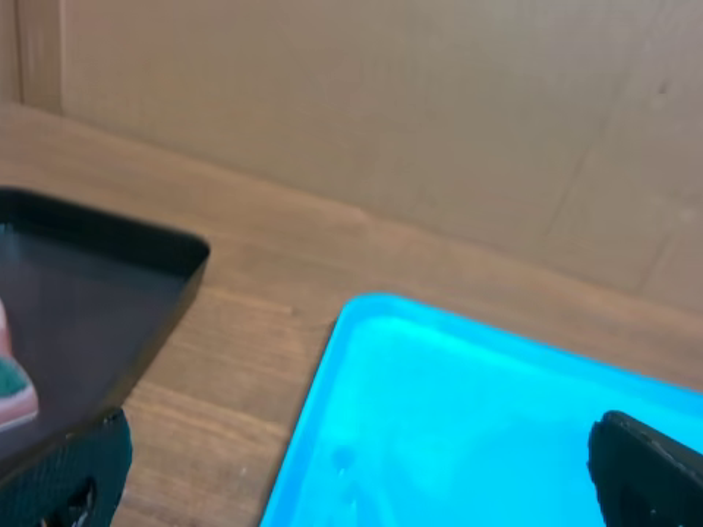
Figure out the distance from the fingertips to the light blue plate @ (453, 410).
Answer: 274 mm
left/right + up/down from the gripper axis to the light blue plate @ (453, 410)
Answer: right 68 mm; down 178 mm
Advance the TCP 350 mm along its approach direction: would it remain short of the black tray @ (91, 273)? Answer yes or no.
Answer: no
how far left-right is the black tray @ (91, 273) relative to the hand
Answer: left 210 mm
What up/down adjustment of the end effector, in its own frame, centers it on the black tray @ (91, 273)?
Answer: down 95 mm
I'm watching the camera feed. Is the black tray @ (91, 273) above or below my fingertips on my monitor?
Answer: above
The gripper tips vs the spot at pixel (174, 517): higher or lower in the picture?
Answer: higher
